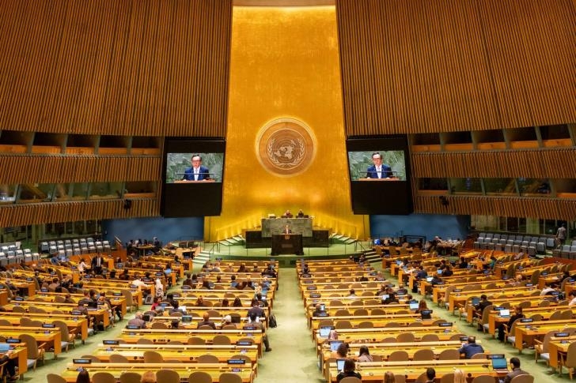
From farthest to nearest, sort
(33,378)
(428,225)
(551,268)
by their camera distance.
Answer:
(428,225), (551,268), (33,378)

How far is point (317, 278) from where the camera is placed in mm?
19094

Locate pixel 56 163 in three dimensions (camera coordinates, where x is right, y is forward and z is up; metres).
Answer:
(-9.02, 24.08, 1.08)

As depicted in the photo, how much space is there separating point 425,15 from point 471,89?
3504 mm

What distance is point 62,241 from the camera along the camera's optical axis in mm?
26516

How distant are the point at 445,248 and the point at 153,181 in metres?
13.1

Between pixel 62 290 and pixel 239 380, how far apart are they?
31.6ft

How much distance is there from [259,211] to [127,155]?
753 centimetres

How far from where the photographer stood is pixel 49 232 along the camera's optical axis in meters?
27.4

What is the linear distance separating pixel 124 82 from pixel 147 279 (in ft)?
30.6

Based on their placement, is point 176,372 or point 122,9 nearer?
point 176,372

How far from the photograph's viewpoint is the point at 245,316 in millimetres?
13547

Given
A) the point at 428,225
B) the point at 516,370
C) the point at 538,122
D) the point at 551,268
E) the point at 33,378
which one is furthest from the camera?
the point at 428,225

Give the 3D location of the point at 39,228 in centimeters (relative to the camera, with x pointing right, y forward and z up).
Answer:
(-1078, 2686, -162)

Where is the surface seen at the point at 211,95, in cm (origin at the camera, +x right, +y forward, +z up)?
(-321, 2595, 405)

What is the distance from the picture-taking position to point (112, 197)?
88.5ft

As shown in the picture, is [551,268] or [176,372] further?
[551,268]

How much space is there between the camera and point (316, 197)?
3091 cm

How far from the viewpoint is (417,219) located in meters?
30.0

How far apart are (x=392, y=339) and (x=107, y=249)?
1902 cm

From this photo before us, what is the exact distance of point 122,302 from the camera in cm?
1606

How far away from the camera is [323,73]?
99.7ft
